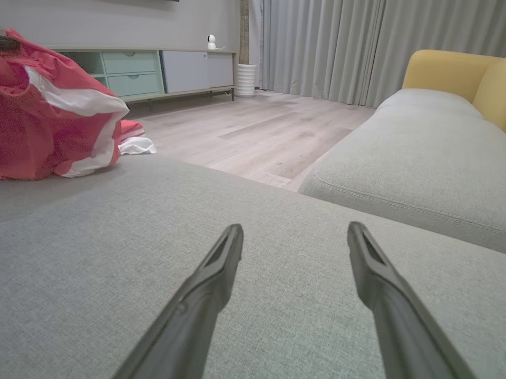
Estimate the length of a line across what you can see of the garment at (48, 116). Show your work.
True size ≈ 15.7 cm
Opposite edges: (48, 49), (48, 176)
Size in the image = 176 − 49 = 127 px
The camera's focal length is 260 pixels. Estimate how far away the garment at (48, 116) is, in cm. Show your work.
Depth = focal length × true size / size in the image = 260 × 15.7 / 127 = 32.1 cm
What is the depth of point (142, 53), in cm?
186.2
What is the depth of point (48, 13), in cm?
156.3
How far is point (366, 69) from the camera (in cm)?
320.4
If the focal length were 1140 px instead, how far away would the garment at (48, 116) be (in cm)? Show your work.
Depth = focal length × true size / size in the image = 1140 × 15.7 / 127 = 140.9 cm
